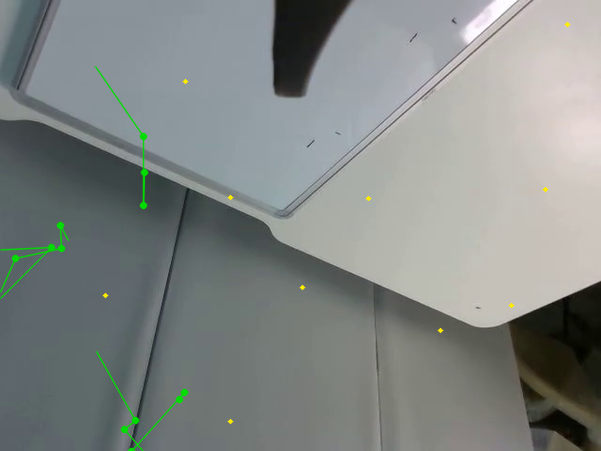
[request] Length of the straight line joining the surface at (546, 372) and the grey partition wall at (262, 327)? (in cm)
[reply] They're about 125.9 cm apart.
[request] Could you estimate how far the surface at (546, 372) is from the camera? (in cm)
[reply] Looks like 177.1 cm.
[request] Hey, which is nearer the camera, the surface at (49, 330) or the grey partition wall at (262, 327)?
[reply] That would be the surface at (49, 330).
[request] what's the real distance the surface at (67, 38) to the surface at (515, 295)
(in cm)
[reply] I'd say 80.4 cm.
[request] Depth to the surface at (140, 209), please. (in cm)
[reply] That's 82.5 cm.
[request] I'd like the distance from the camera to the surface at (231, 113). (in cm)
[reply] Estimated at 68.3 cm.
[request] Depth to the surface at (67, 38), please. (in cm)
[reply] I'd estimate 61.0 cm.
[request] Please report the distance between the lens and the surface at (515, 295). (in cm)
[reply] Roughly 100.2 cm from the viewpoint.
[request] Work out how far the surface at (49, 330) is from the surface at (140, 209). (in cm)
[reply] Roughly 22.2 cm.
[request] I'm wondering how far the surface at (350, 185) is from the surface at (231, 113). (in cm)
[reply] About 20.2 cm, straight-line.
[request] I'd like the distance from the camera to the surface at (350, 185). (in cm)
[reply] The depth is 78.9 cm.
